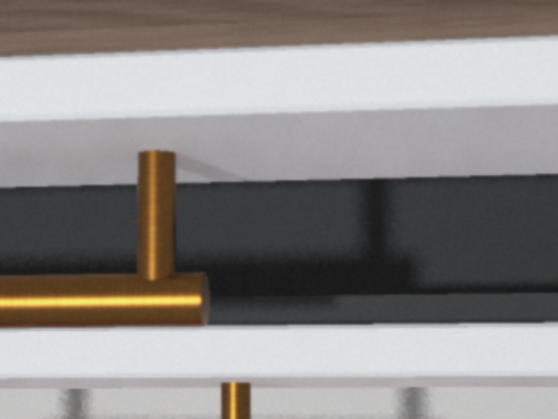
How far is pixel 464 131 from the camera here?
0.33 metres

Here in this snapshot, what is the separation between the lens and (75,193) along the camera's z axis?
0.50m

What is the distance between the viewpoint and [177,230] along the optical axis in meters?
0.50

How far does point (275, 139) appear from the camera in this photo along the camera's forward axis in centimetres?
34.1

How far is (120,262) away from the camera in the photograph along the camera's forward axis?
49.8 cm

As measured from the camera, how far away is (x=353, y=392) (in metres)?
0.60
